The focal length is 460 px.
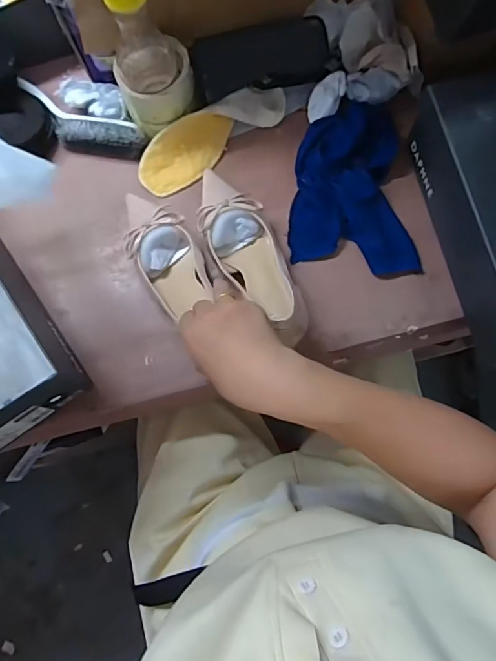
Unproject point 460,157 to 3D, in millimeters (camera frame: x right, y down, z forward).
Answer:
(215, -175, 468)

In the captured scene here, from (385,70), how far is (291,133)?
132 millimetres

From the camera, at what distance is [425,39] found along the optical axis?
59.4 cm

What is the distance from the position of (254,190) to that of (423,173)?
0.203 m

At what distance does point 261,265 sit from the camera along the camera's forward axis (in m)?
0.521

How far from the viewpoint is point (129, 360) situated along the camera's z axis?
52.9cm

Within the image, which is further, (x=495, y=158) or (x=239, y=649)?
(x=495, y=158)

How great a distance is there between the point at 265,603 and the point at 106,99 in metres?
0.558

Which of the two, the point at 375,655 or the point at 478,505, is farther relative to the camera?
the point at 478,505

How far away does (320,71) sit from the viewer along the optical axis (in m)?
0.575

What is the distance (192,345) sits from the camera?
367 mm

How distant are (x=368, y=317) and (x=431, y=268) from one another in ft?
0.312

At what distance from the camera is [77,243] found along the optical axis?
567 mm

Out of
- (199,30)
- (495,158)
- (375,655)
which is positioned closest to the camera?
(375,655)

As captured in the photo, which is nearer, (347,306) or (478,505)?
(478,505)

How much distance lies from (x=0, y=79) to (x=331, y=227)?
0.434m

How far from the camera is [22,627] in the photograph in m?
1.084

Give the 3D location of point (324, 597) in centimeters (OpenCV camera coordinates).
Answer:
(4.9, 16.9, 29.4)

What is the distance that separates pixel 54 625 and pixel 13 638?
0.477 feet

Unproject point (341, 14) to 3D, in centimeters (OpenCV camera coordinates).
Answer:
(11.6, -39.0, 57.1)

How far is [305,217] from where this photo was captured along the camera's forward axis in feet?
1.809

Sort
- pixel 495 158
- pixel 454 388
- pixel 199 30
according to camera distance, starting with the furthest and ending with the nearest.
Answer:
1. pixel 454 388
2. pixel 199 30
3. pixel 495 158

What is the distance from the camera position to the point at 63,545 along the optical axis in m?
1.084
